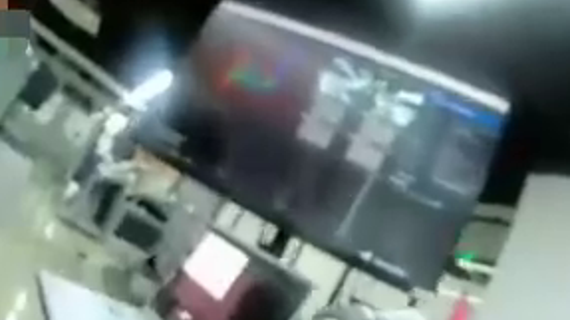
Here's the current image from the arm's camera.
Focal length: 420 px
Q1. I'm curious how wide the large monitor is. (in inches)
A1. 13.4

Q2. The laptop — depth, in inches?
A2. 28.5

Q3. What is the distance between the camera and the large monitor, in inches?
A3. 26.4

